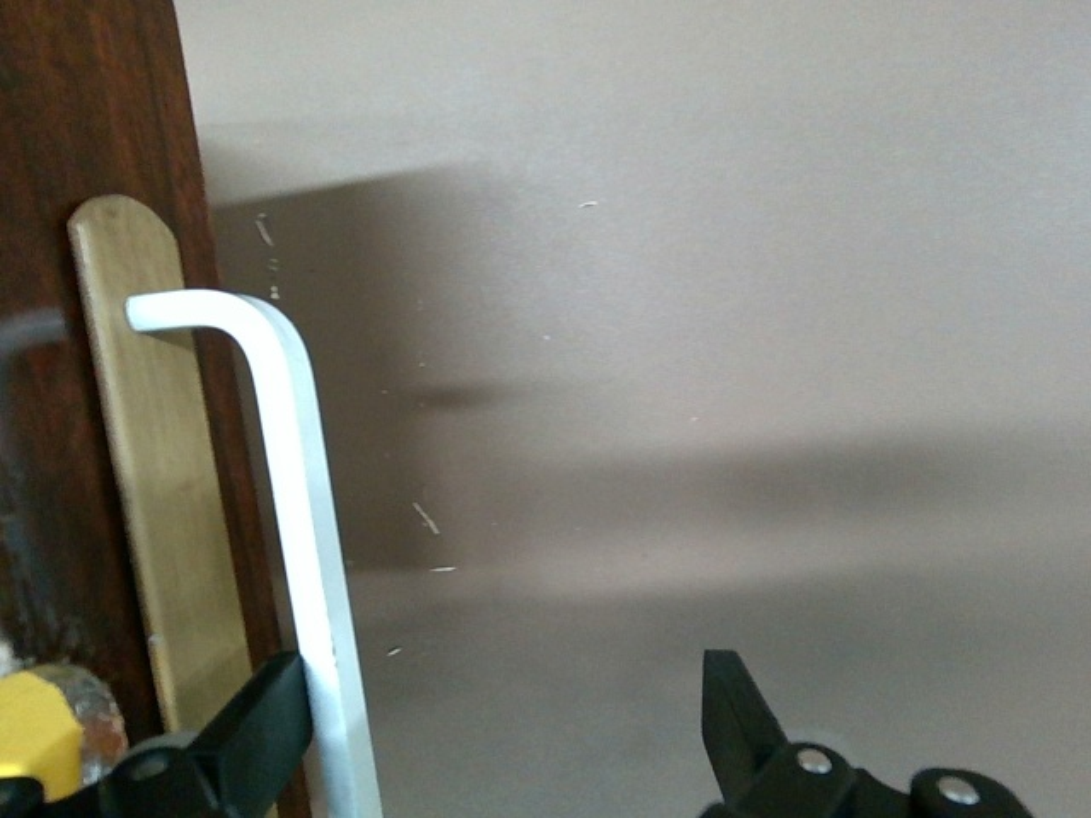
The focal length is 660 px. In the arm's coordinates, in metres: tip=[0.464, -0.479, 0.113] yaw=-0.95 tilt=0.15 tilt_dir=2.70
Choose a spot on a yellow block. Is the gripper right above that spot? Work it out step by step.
Yellow block: pixel (34, 752)
Spot straight below the gripper: (562, 518)
Gap right in the image ≈ -0.077 m
Gap up in the image ≈ 0.009 m (measured in the arm's xy plane; from this camera angle, the point appears below the landing spot)
Image right, in the arm's axes = (cos(yaw), sin(yaw)) = (cos(-0.95), sin(-0.95)) = (0.582, -0.813)
Image up, in the arm's axes = (-sin(yaw), cos(yaw)) = (0.813, 0.582)
Move = gap right · image right + gap up · image up = -0.077 · (0.582, -0.813) + 0.009 · (0.813, 0.582) = (-0.037, 0.068) m
Goal = tip + move = (0.464, -0.479) + (-0.037, 0.068) = (0.427, -0.411) m
Distance to move = √((-0.037)² + 0.068²) = 0.077 m
Lined up (within 0.02 m)? 0.077 ≥ 0.02, so no
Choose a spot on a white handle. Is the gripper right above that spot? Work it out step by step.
White handle: pixel (311, 512)
Spot straight below the gripper: (562, 518)
Gap right in the image ≈ -0.037 m
Gap up in the image ≈ 0.046 m
Image right, in the arm's axes = (cos(yaw), sin(yaw)) = (cos(-0.95), sin(-0.95)) = (0.582, -0.813)
Image up, in the arm's axes = (-sin(yaw), cos(yaw)) = (0.813, 0.582)
Move = gap right · image right + gap up · image up = -0.037 · (0.582, -0.813) + 0.046 · (0.813, 0.582) = (0.016, 0.057) m
Goal = tip + move = (0.464, -0.479) + (0.016, 0.057) = (0.480, -0.422) m
Distance to move = √(0.016² + 0.057²) = 0.059 m
Lined up (within 0.02 m)? 0.059 ≥ 0.02, so no
